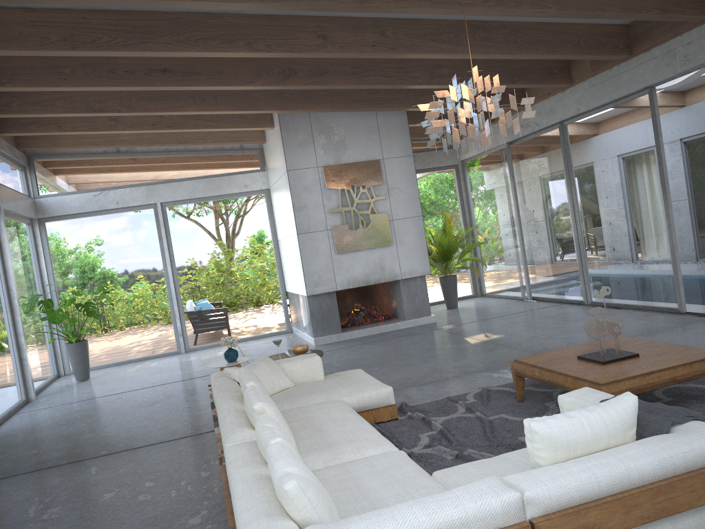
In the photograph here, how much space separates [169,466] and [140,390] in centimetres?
358

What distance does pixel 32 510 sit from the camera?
4.14m

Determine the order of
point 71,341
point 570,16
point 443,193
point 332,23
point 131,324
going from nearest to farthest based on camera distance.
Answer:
point 570,16 → point 332,23 → point 71,341 → point 131,324 → point 443,193

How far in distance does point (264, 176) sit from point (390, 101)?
3194 mm

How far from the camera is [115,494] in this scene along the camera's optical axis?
4.19 meters

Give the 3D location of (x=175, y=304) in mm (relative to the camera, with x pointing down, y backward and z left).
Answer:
(698, -10761, 3125)

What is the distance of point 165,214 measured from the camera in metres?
10.7

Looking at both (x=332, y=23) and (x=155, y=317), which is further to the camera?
(x=155, y=317)

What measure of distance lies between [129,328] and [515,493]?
961cm

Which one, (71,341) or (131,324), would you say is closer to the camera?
(71,341)

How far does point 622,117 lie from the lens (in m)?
7.82

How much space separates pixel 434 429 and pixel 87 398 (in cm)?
532

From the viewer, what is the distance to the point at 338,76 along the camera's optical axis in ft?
24.8

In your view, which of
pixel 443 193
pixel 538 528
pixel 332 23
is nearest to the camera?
pixel 538 528

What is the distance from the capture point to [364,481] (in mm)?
2922

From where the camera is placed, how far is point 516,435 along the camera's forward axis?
4.08 metres

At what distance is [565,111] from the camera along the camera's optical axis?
868 centimetres

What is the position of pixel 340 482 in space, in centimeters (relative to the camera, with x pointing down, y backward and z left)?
(106, -296, 6)

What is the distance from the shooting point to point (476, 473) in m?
2.82

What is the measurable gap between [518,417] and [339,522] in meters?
2.72

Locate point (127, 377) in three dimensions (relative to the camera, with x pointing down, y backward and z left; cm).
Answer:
(168, -911, 335)

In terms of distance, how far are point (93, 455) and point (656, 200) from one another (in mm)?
6800

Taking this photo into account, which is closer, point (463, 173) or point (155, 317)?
point (155, 317)
